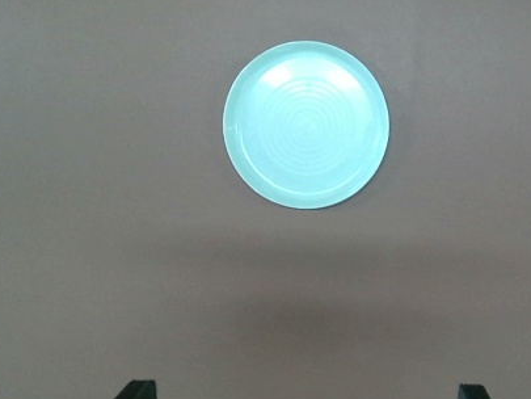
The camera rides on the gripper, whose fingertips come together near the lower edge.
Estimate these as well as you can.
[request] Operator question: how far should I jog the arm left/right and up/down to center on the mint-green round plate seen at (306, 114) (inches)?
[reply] Needs 1.2 inches to the left and 4.9 inches up to point at the mint-green round plate seen at (306, 114).
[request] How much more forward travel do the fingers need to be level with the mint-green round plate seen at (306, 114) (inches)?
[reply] About 16.9 inches along the axis.
